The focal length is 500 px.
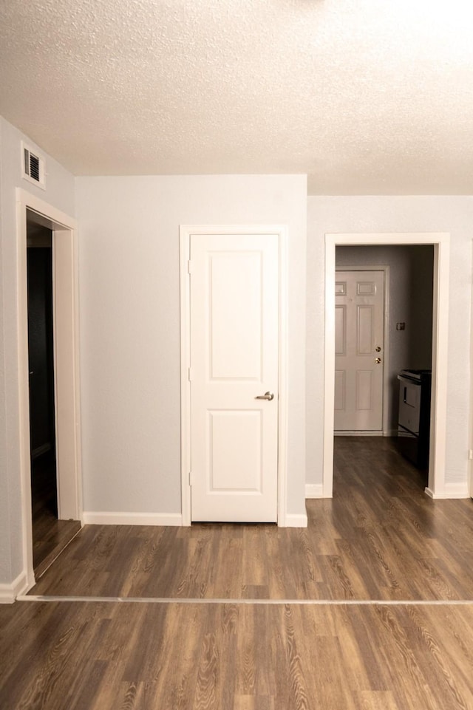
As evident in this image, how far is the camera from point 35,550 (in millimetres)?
3184

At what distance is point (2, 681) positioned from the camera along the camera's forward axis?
204 centimetres

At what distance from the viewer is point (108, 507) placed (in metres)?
3.67

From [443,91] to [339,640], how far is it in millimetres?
2524

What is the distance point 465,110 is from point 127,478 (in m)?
3.07

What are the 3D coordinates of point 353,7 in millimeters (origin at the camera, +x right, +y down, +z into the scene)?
(386, -1147, 1659)

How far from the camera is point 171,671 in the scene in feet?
6.92

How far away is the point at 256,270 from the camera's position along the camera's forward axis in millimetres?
3537

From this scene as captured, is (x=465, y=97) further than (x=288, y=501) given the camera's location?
No

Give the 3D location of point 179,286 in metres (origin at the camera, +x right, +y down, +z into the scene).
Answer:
(-0.41, -0.49, 3.57)

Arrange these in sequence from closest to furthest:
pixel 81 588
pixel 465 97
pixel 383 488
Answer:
pixel 465 97 < pixel 81 588 < pixel 383 488

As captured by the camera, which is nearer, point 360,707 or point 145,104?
point 360,707

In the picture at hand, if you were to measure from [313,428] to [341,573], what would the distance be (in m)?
1.45

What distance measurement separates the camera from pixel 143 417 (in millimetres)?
3633

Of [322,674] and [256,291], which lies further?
[256,291]

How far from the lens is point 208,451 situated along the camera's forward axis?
3643 mm

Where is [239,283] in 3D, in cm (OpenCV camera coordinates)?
(2, -51, 355)

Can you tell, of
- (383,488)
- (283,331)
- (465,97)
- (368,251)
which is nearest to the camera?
(465,97)

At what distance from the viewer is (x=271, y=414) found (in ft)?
11.8

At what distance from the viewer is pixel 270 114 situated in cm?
250

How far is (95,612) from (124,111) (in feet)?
8.18

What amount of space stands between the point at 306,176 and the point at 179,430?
2.00m

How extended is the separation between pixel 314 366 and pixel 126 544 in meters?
2.00
